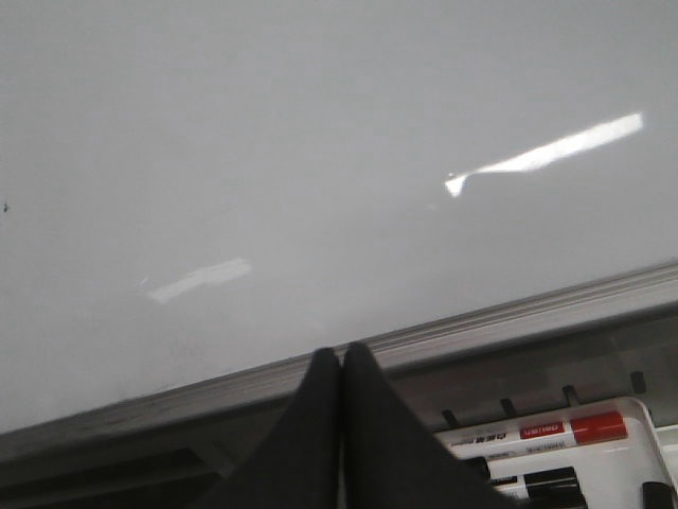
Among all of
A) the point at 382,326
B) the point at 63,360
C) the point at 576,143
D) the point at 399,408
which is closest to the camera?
the point at 399,408

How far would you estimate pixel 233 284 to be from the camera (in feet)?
0.989

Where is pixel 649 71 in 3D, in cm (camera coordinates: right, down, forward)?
(13.5, -7.6, 23.1)

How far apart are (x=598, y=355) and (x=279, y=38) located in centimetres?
22.9

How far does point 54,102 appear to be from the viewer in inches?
13.18

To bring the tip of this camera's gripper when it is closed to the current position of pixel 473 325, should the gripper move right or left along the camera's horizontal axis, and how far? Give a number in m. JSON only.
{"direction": "right", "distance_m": 0.063}

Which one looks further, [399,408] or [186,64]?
[186,64]

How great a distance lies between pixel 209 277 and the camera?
0.307 metres

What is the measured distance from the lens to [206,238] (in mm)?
306

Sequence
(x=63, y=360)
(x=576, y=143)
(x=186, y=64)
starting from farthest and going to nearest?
(x=63, y=360) > (x=186, y=64) > (x=576, y=143)

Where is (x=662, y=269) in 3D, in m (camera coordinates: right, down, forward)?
(0.141, 0.012, 0.231)

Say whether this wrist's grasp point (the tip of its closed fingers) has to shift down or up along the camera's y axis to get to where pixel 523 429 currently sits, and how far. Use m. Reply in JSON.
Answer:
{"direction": "down", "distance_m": 0.081}

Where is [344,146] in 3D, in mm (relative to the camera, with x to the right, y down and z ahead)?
(1, -51, 274)

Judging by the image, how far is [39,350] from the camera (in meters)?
0.354

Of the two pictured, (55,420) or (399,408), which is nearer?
(399,408)

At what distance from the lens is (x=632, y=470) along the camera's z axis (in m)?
0.290

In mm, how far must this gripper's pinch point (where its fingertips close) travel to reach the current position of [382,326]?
158

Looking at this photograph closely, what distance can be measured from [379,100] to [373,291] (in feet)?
0.325

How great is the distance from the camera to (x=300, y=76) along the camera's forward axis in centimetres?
28.0

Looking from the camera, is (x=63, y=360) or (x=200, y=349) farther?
(x=63, y=360)

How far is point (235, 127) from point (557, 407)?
24.2cm

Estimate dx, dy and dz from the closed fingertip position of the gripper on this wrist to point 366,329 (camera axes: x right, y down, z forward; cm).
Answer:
(1.1, 1.4, 15.9)

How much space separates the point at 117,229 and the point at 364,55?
18.5 cm

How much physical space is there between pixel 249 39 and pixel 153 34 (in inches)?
2.52

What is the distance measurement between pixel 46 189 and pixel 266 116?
16.5 centimetres

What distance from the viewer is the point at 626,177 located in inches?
9.29

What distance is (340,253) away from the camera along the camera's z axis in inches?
10.98
